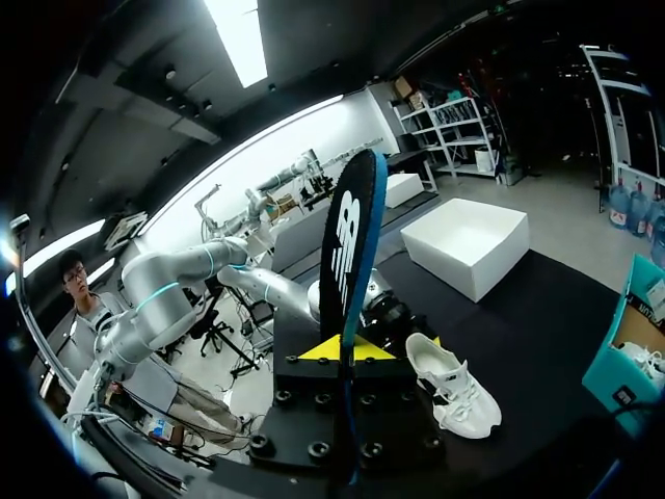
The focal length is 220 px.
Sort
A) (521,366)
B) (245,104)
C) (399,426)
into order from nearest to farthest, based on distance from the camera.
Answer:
(399,426), (521,366), (245,104)

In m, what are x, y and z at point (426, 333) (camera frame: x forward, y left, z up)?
(0.480, -0.189, -0.186)

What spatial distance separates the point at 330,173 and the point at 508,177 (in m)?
3.200

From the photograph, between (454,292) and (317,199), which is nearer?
(454,292)

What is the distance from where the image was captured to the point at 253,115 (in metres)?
3.613

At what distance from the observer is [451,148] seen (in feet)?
11.730

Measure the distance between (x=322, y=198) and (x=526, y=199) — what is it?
10.379ft

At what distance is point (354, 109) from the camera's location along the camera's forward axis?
409.3cm

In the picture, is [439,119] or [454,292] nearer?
[454,292]

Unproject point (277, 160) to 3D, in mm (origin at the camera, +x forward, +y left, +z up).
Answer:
(4056, 1454, 1972)

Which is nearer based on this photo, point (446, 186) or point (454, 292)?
point (454, 292)

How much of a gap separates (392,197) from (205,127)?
3.584 m

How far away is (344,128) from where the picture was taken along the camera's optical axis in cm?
417.3

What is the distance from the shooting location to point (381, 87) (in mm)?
3928

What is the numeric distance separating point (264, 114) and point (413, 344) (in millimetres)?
4921

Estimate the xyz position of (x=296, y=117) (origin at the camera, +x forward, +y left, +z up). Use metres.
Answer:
(3.821, 1.077, 2.881)

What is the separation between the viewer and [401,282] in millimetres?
789

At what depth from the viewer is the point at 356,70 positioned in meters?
3.624

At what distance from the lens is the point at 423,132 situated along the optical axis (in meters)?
3.775

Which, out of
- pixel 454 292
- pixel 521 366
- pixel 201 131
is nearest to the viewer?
pixel 521 366

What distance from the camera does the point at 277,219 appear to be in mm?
4311

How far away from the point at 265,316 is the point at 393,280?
1504 mm

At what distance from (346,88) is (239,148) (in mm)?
2662
